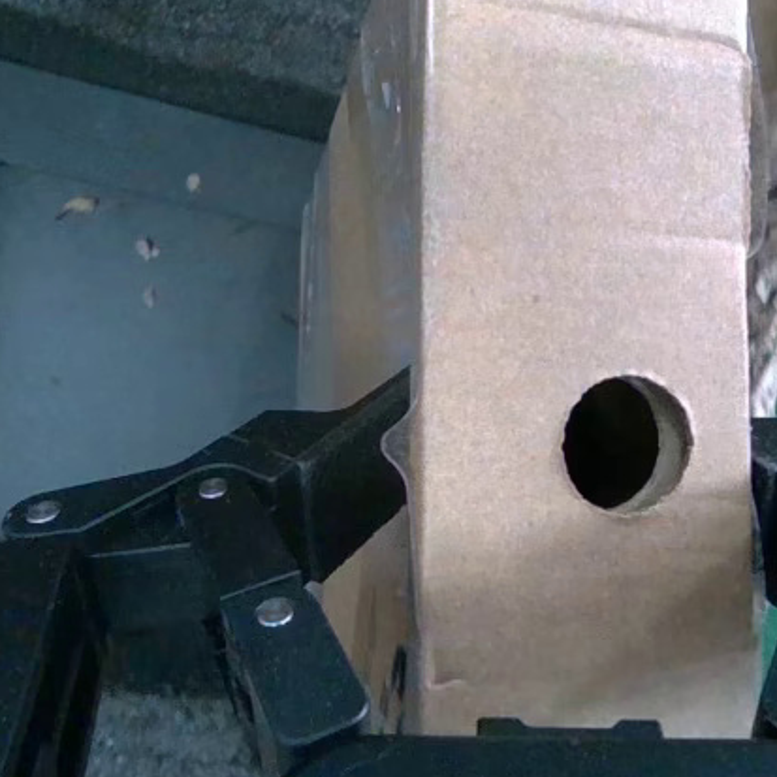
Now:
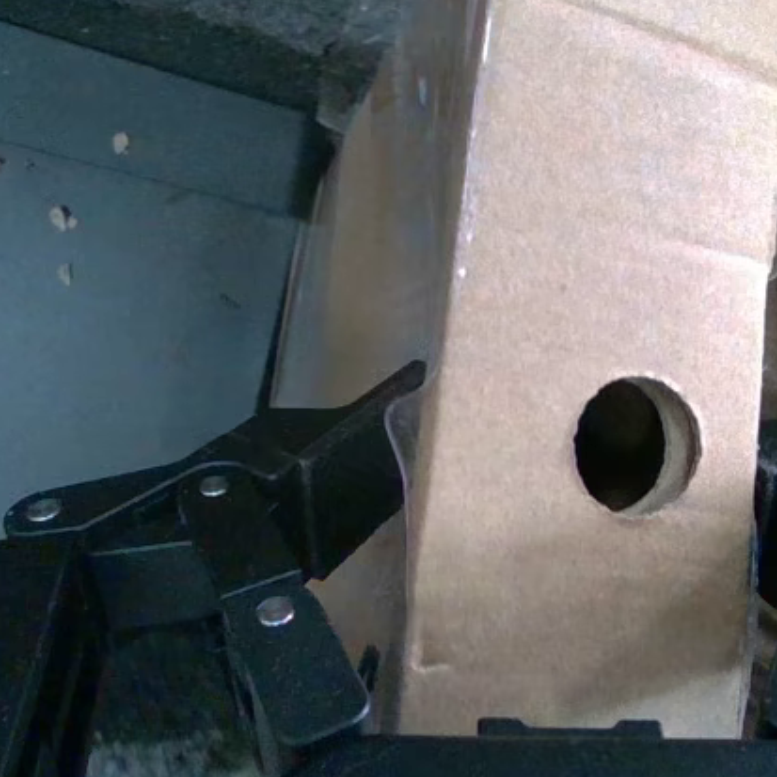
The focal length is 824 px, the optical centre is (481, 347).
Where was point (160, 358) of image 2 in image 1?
[229, 370]
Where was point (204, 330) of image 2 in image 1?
[266, 345]
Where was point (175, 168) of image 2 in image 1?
[241, 203]
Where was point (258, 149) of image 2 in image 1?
[312, 185]
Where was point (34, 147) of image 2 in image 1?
[123, 189]
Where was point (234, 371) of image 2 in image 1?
[293, 382]
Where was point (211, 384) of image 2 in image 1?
[273, 393]
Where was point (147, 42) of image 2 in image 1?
[214, 96]
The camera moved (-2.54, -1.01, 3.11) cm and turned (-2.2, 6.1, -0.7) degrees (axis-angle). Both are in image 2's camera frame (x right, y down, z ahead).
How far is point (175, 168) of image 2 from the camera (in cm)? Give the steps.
Same point in image 1: (241, 203)
Lens distortion: small
With the camera's turn undone = (241, 203) rotated by (2.2, -6.1, 0.7) degrees = (142, 160)
Disparity in x = 142 - 175 = -33 px
Pixels from centre = 142 - 481 = -339 px
Depth = (focal length * move right - pixels from centre * move ahead) / disparity = (824 * (-2.54) - (-339) * 3.11) / (-33) = (-2092.96 - (-1054.29)) / (-33) = -1038.67 / (-33) = 31.5 cm
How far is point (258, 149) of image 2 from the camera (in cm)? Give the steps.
Same point in image 1: (312, 185)
Lens distortion: small
With the camera's turn undone = (312, 185) rotated by (2.2, -6.1, 0.7) degrees = (219, 144)
Disparity in x = 219 - 258 = -39 px
Pixels from centre = 219 - 481 = -262 px
Depth = (focal length * move right - pixels from centre * move ahead) / disparity = (824 * (-2.54) - (-262) * 3.11) / (-39) = (-2092.96 - (-814.82)) / (-39) = -1278.14 / (-39) = 32.8 cm
